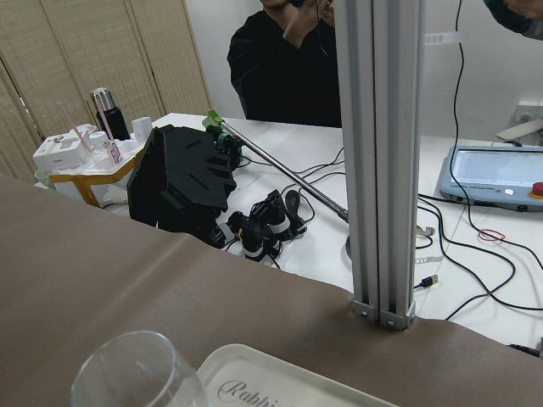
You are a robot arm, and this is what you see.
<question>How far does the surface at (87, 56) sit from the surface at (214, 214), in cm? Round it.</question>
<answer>150 centimeters.</answer>
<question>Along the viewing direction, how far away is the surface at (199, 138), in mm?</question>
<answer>913 millimeters.</answer>
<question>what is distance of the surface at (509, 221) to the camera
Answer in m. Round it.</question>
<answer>0.73 meters.</answer>
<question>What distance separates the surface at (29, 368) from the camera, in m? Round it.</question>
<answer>0.50 meters.</answer>
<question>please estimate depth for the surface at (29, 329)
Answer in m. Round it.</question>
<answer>0.56 meters.</answer>
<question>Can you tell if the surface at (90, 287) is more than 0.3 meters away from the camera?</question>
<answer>Yes.</answer>
